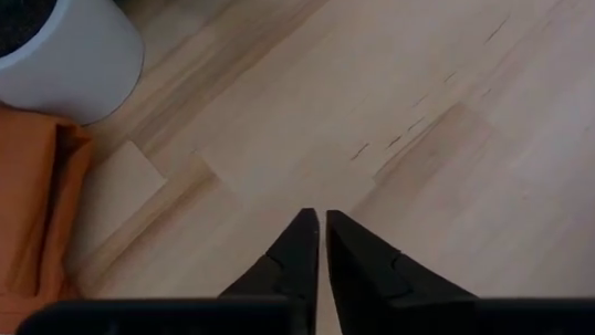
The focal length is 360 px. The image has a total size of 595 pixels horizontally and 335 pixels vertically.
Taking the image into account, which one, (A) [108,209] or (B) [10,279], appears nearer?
(B) [10,279]

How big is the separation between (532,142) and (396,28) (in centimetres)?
11.0

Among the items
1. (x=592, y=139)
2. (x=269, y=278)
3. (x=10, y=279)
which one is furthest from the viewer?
(x=592, y=139)

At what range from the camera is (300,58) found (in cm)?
23.9

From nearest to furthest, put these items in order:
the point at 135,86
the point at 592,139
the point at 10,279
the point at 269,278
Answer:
1. the point at 269,278
2. the point at 10,279
3. the point at 592,139
4. the point at 135,86

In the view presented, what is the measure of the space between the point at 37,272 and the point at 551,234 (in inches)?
11.17

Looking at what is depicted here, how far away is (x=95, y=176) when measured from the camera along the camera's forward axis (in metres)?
0.23

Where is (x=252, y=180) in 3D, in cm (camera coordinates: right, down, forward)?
(-2.8, 0.8, 22.1)

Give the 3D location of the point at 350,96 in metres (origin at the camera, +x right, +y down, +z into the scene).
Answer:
(0.033, -0.045, 0.229)

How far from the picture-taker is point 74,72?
0.653 ft

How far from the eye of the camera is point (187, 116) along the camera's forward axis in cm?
23.6

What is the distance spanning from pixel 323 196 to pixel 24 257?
16.7 cm

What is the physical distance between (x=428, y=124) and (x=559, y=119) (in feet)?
0.25

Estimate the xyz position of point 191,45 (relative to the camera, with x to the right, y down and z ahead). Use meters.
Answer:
(-0.074, -0.085, 0.249)

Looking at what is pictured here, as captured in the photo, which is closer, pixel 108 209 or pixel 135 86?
pixel 108 209

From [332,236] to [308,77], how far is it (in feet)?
0.53

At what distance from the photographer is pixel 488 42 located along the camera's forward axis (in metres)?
0.23

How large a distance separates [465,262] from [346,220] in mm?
135

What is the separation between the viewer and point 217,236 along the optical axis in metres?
0.21

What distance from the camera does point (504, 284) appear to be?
0.20m

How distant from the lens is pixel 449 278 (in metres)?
0.20

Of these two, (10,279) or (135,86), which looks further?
(135,86)

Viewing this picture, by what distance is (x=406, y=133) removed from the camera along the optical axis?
0.22 meters
